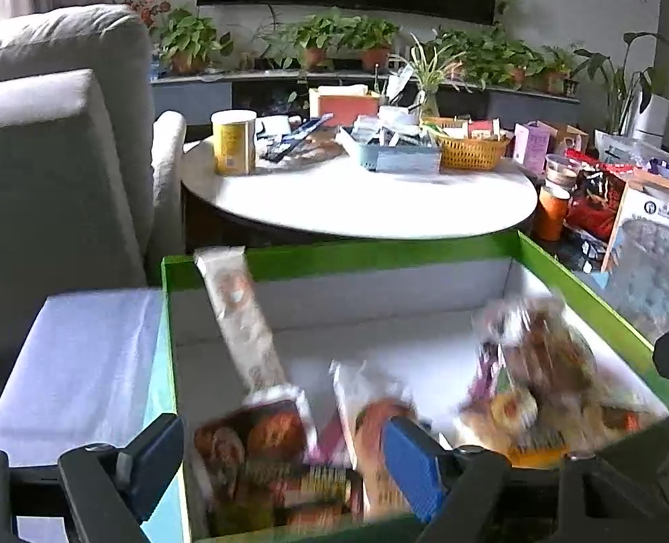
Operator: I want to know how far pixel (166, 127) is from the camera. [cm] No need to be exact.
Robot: roughly 94 centimeters
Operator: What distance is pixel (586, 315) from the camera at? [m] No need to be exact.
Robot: roughly 0.32 meters
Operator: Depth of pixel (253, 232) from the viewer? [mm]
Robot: roughly 818 millimeters
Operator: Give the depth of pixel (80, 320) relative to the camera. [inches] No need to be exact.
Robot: roughly 14 inches
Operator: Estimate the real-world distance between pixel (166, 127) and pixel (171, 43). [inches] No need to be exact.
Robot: roughly 58 inches
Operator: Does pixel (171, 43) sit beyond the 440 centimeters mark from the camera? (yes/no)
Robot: no
